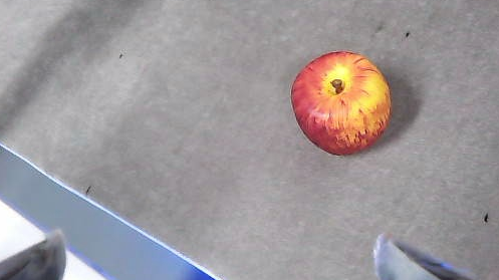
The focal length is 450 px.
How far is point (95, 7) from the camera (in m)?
0.56
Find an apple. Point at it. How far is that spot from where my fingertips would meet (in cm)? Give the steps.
Where the fingertips would meet: at (223, 247), depth ≈ 13.4 cm
Apple: at (341, 101), depth ≈ 31.2 cm
Forward = object depth - fingertip depth = 31.2 - 13.4 = 17.8 cm
Right of the fingertips ≈ 8.1 cm
Down from the fingertips ≈ -6.6 cm
Distance = √(forward² + right² + down²) = √(17.8² + 8.1² + (-6.6)²) = 20.6 cm
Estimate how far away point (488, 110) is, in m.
0.34
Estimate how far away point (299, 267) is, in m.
0.35
